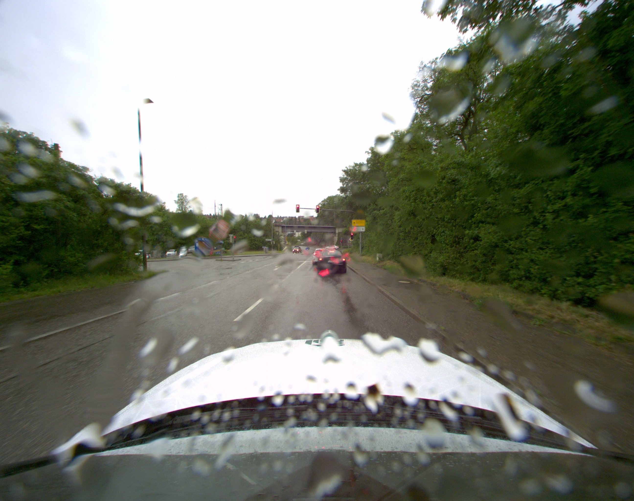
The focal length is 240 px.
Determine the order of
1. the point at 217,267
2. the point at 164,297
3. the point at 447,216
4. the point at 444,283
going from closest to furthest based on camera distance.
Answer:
the point at 164,297 < the point at 444,283 < the point at 447,216 < the point at 217,267

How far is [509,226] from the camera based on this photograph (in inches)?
236

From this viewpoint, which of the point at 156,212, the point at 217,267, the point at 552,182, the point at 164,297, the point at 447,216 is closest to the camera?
the point at 552,182

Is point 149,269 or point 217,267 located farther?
point 217,267

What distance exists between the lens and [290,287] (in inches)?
339

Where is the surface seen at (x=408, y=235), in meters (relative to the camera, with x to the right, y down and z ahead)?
(5.21, -0.79, 14.17)

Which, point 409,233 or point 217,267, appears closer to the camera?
point 409,233

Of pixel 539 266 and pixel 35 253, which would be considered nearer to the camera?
pixel 539 266

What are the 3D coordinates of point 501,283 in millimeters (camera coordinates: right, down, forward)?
(5190, 987, 6852)

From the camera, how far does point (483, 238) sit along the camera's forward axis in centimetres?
707

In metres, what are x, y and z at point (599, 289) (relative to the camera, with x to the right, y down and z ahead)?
(4.94, 0.71, 4.21)

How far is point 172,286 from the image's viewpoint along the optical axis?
9.35 metres

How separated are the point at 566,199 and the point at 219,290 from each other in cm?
965

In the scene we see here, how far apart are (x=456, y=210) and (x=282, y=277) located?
798 cm

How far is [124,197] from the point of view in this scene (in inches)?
472

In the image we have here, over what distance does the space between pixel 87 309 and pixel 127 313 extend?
1.51m

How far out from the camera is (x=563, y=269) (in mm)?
5019

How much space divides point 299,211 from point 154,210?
17.2 m

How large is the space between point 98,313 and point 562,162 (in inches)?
415

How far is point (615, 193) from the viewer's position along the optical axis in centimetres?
447

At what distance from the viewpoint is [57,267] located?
970 centimetres

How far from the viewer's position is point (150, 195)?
1364cm

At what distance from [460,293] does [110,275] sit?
15006 mm
